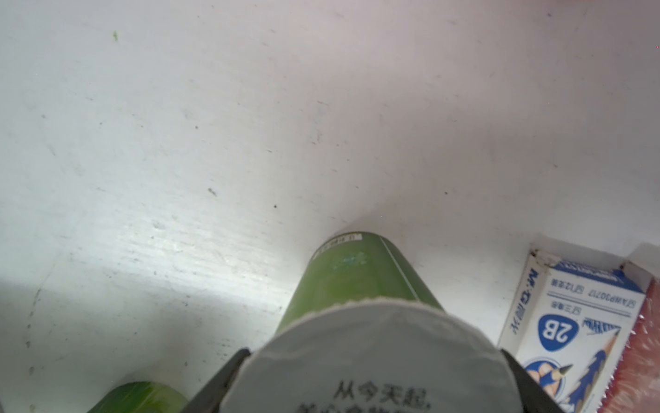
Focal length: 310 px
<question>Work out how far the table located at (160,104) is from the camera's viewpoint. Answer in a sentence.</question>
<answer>The z-distance from the camera to the table located at (160,104) is 12.4 centimeters.</answer>
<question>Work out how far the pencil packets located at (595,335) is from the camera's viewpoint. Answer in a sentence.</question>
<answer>The z-distance from the camera to the pencil packets located at (595,335) is 12.9 centimeters.</answer>
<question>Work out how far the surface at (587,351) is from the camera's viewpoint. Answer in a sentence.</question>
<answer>The z-distance from the camera to the surface at (587,351) is 13.1 centimeters.</answer>
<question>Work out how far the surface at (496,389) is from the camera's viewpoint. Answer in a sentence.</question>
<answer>The z-distance from the camera to the surface at (496,389) is 6.2 centimeters.</answer>
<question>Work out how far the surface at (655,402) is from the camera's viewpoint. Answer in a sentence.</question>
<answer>The z-distance from the camera to the surface at (655,402) is 13.7 centimeters.</answer>
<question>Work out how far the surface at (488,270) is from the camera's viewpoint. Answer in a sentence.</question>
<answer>The z-distance from the camera to the surface at (488,270) is 14.0 centimeters.</answer>
